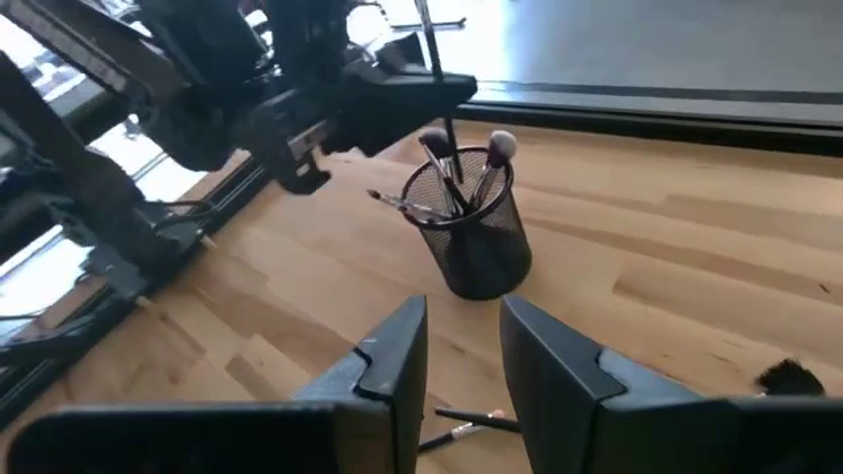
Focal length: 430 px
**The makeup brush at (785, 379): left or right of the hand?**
right

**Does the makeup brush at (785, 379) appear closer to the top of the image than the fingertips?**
no

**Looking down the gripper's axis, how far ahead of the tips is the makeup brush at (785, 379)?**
0.108 m

